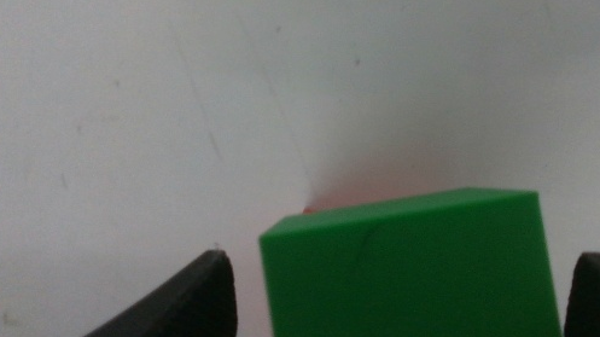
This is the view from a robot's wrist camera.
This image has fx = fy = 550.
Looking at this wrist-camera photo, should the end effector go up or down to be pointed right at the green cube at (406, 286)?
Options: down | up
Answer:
up
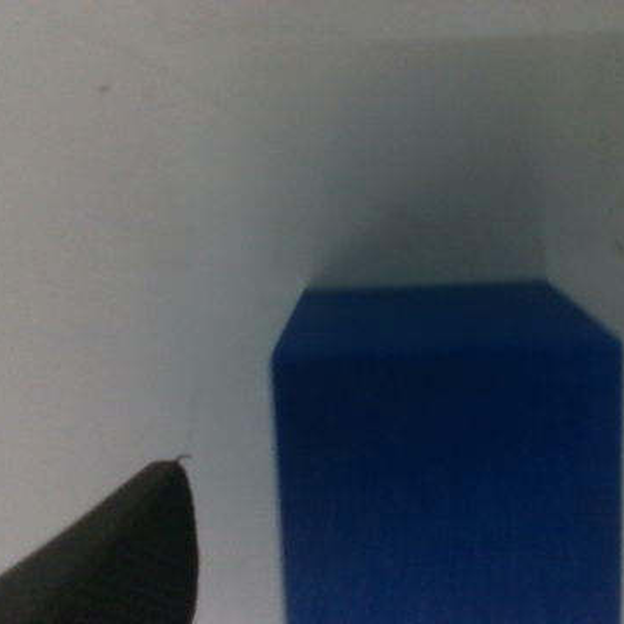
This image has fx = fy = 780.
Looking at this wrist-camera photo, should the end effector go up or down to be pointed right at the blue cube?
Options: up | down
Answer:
up
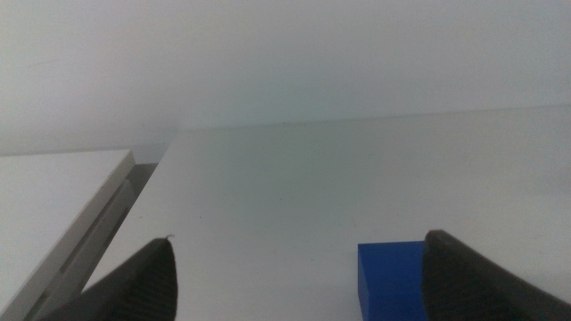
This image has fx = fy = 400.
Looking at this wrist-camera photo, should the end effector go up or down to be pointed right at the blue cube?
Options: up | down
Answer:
down
